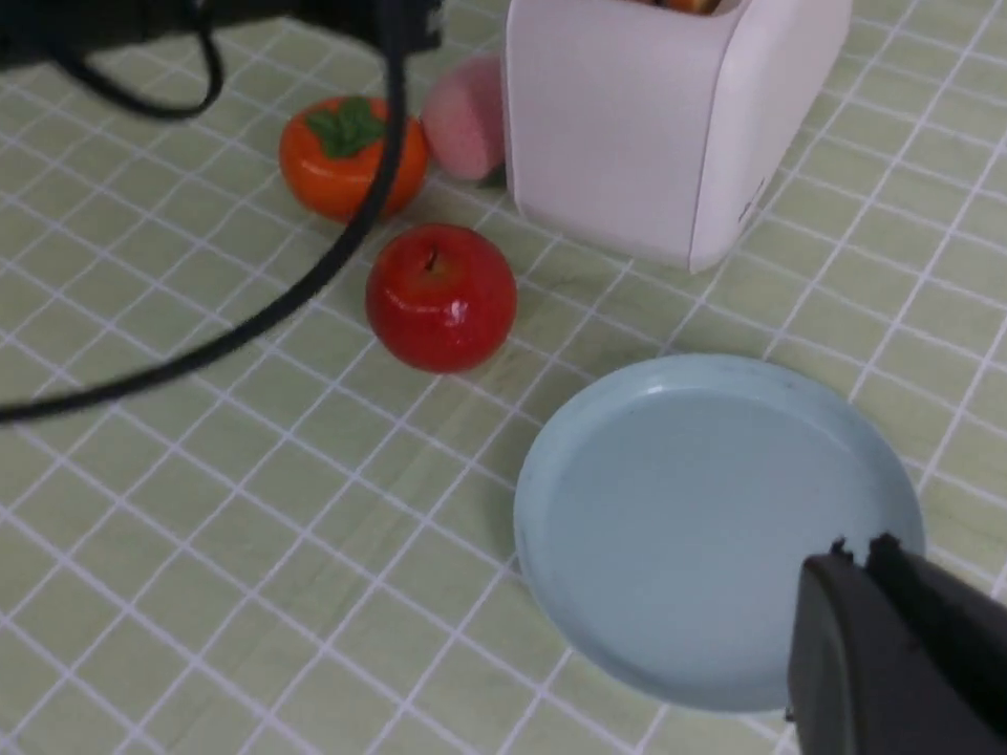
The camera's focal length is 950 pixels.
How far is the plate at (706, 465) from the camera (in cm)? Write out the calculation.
Physical size ≈ 18.2 cm
Edge pixels: (586, 656), (824, 386)
Apparent size = √((824 − 586)² + (656 − 386)²) = 360 px
Depth = focal length × physical size ÷ apparent size = 950 × 18.2 ÷ 360 = 48.0 cm
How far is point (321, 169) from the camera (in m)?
0.57
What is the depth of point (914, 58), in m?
0.64
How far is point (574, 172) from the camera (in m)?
0.51
